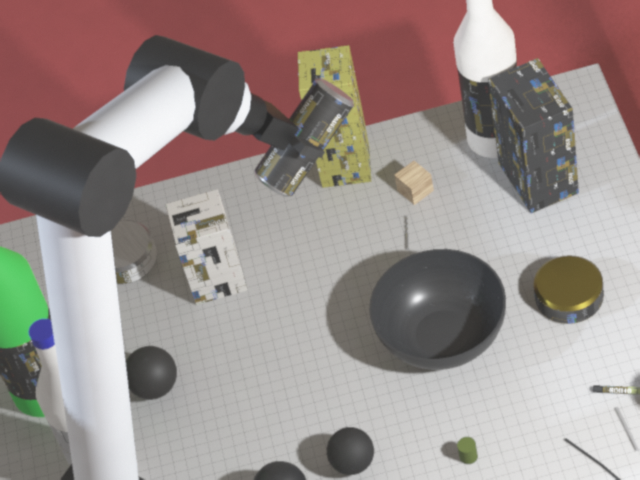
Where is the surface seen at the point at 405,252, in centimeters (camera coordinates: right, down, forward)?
(11.0, 1.6, 246.9)

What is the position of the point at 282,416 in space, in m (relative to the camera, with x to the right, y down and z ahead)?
(-0.046, 0.215, 2.346)

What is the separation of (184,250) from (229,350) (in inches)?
5.59

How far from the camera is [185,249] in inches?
93.63

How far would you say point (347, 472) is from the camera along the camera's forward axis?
2.253 meters

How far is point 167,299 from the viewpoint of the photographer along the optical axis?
248.1 cm

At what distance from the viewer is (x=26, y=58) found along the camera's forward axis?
3666mm

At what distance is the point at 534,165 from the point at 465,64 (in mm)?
153

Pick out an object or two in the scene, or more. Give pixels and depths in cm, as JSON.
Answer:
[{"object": "ball", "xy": [350, 451], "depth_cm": 224.0}, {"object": "can", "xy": [132, 251], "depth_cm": 249.3}]

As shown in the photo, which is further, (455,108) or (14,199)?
(455,108)

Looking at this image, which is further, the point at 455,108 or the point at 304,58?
the point at 455,108

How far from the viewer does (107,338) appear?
190.6 centimetres

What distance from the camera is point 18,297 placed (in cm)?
222.2

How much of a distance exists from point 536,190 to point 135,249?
52.1 cm

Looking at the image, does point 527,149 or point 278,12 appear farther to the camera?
point 278,12

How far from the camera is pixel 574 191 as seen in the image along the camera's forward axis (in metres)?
2.477

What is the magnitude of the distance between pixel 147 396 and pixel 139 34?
143.4cm

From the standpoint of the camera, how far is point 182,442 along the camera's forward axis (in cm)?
234.5
